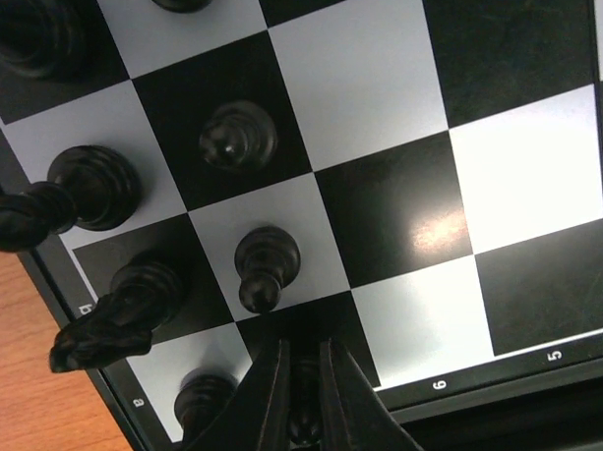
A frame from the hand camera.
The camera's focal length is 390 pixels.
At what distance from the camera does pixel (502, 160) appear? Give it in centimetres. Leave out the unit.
9
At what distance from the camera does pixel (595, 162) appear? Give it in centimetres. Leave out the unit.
9
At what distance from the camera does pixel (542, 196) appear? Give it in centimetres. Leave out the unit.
9
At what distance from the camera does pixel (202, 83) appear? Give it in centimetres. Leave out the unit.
8
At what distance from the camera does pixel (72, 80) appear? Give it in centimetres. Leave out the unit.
8
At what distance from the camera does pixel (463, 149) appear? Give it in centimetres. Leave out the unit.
9
